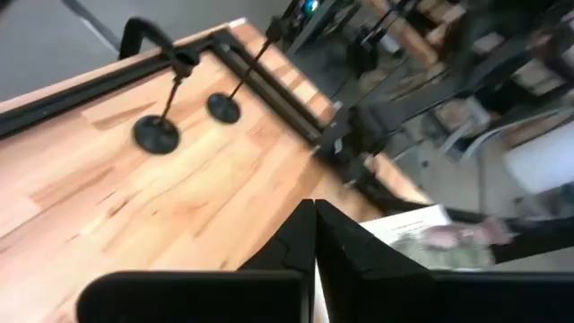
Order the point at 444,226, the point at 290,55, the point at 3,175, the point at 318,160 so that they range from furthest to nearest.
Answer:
the point at 290,55, the point at 318,160, the point at 444,226, the point at 3,175

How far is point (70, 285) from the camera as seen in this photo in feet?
1.024

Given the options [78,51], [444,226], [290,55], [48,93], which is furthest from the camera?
[290,55]

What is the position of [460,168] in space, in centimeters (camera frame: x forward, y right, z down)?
(324.1, 193.0, 3.6)

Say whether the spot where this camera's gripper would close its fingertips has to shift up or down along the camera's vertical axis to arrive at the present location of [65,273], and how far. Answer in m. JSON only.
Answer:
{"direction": "down", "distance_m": 0.100}

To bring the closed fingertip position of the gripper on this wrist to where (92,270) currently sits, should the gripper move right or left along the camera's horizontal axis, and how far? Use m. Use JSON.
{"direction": "left", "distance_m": 0.235}

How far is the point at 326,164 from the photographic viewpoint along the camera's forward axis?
2.166 ft

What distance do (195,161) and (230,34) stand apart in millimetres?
356

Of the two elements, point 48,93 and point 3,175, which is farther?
point 48,93

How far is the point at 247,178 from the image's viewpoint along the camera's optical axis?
51.7 centimetres

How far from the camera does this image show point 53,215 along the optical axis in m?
0.334

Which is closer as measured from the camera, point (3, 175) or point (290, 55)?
point (3, 175)

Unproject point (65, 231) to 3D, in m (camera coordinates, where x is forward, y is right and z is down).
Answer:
(0.333, -0.259, 0.077)

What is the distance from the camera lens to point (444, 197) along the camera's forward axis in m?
2.711

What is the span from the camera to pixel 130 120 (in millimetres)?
447

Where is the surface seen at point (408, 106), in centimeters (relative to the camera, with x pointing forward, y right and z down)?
(54.8, 22.7, -11.1)

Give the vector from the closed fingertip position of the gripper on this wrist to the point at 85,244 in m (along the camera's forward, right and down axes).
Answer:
(0.228, -0.249, 0.074)

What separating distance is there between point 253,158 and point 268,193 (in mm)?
74

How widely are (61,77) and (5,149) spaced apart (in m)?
1.245

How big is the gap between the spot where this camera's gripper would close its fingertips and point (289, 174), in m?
0.472

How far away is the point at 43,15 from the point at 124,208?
1621mm

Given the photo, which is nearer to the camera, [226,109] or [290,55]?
[226,109]

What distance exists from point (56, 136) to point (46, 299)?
20.0cm

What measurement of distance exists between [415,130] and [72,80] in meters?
2.628

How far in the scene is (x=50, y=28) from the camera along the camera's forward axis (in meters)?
1.389

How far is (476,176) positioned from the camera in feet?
11.234

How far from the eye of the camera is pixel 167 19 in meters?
1.881
